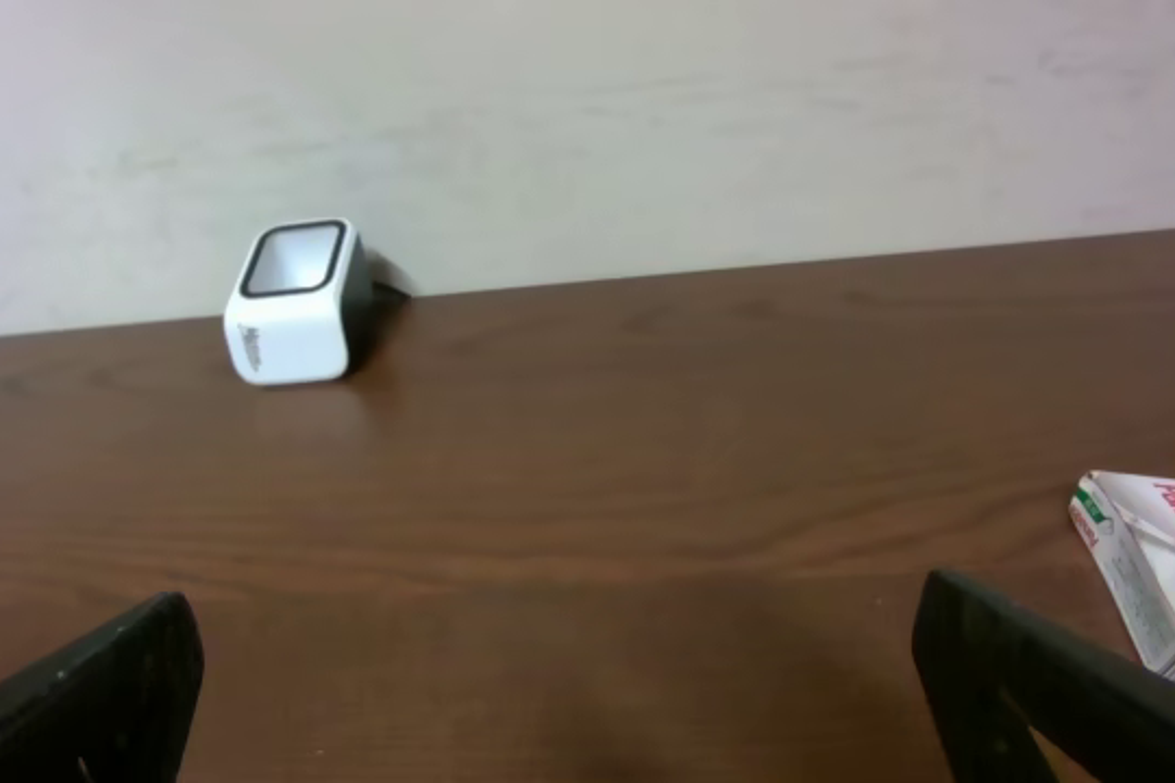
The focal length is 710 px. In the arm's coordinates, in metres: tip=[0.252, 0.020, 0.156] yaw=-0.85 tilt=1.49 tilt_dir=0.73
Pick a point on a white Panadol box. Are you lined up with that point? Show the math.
White Panadol box: pixel (1163, 525)
Where the gripper would land if it went straight down: below the picture
Gap right in the picture ≈ 0.218 m
Gap up in the picture ≈ 0.142 m
Picture right, in the arm's axes = (cos(yaw), sin(yaw)) = (cos(-0.85), sin(-0.85)) = (0.660, -0.751)
Picture up, in the arm's axes = (-sin(yaw), cos(yaw)) = (0.751, 0.660)
Move = gap right × picture right + gap up × picture up = 0.218 × (0.660, -0.751) + 0.142 × (0.751, 0.660) = (0.251, -0.070) m
Goal = tip + move = (0.252, 0.020) + (0.251, -0.070) = (0.503, -0.050) m
Length of the move = √(0.251² + (-0.070)²) = 0.261 m
Lined up (within 0.02 m)? 0.261 ≥ 0.02, so no
